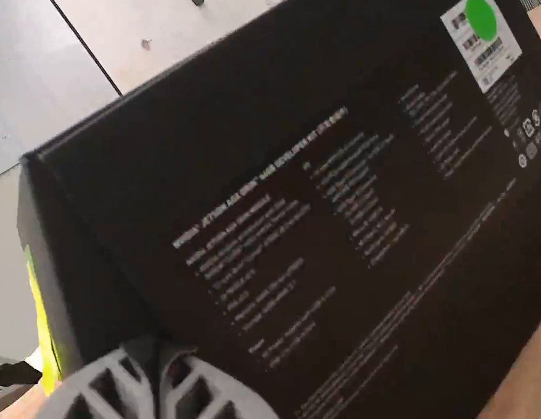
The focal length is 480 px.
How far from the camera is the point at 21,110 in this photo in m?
1.974

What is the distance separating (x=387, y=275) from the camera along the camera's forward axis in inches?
6.23

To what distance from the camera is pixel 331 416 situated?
0.143m

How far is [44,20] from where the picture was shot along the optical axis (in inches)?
84.75

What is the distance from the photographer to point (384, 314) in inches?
6.14

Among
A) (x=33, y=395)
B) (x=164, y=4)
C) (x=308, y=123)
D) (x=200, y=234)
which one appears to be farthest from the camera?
(x=164, y=4)

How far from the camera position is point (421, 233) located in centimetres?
16.7

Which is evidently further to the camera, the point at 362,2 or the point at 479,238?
the point at 479,238

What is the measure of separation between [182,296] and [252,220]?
2.9 centimetres

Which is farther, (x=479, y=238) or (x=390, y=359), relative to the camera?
(x=479, y=238)

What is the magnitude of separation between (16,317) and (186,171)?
196.9cm

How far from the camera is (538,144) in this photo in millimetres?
206

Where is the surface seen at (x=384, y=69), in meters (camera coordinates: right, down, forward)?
(0.038, -0.046, 0.162)

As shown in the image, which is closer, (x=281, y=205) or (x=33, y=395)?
(x=281, y=205)

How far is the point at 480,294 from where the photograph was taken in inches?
7.05

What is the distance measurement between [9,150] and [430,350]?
83.33 inches

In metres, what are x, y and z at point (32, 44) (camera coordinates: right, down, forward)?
(-1.105, -0.813, 2.079)

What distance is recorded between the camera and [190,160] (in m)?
0.125

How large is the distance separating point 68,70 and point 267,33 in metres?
2.338

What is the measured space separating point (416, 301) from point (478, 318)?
31 millimetres

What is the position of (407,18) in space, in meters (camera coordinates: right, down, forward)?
(0.048, -0.065, 0.170)

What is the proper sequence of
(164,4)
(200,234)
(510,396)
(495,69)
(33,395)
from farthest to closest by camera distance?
(164,4) → (33,395) → (495,69) → (510,396) → (200,234)

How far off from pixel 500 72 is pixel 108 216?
0.164m
